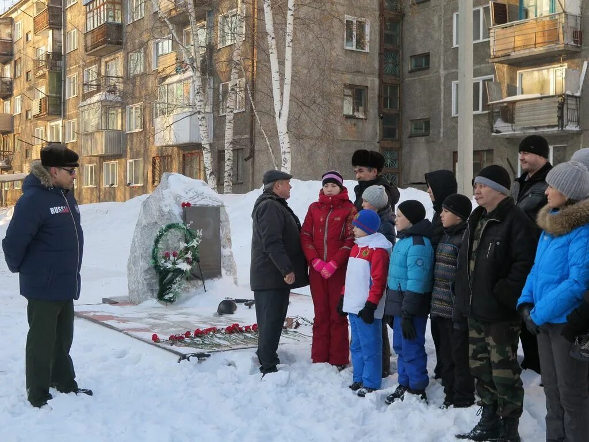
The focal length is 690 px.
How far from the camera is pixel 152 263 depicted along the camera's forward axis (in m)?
9.77

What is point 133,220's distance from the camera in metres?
21.0

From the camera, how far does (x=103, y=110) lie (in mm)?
32906

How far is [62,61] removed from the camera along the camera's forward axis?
1526 inches

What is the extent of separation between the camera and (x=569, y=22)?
2153 centimetres

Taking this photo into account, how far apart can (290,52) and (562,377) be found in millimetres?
15363

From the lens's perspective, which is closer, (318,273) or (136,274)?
(318,273)

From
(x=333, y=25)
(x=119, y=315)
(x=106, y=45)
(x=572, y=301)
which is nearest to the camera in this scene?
(x=572, y=301)

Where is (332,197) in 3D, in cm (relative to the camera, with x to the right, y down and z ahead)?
(33, -21, 618)

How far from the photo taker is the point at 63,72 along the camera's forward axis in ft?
127

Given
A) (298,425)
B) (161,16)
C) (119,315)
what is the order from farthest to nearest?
(161,16), (119,315), (298,425)

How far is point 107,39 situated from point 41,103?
909cm

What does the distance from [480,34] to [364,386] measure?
71.0ft

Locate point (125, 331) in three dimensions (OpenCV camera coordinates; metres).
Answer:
(-1.86, 1.21, 7.62)

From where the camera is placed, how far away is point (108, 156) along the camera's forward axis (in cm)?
3441

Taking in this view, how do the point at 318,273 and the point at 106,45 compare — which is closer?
the point at 318,273

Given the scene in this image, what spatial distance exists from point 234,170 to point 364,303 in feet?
66.9

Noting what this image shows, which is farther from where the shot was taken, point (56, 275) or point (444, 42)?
point (444, 42)

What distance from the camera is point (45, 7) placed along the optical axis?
41.4 metres

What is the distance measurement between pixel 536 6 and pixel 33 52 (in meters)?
31.9

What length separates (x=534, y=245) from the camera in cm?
443

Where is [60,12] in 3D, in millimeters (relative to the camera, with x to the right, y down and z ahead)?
(-13274, -11808, 39344)

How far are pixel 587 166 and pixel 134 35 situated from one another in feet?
98.2
